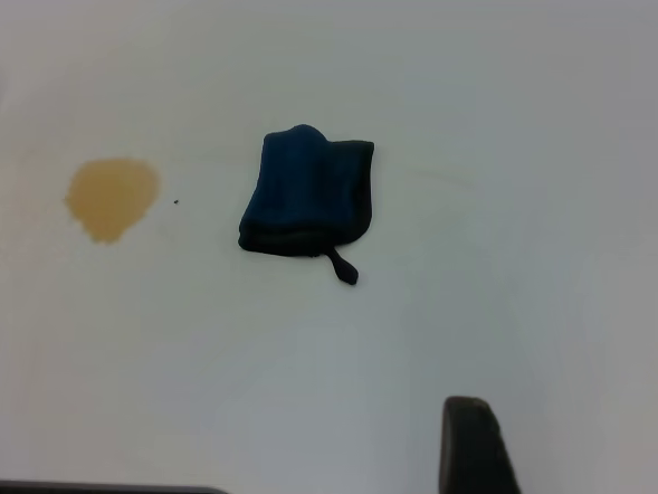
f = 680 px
Tell me the distance from the camera to the rag. 56.6 cm
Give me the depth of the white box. No white box in view, so I can't say.
how far is the spot at (476,171) from the spot at (321,254) in real life 15.4 cm
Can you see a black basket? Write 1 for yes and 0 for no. 0
What's the range from the camera to the spot at (421,354)? 49.3 cm
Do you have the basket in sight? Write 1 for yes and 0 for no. 0
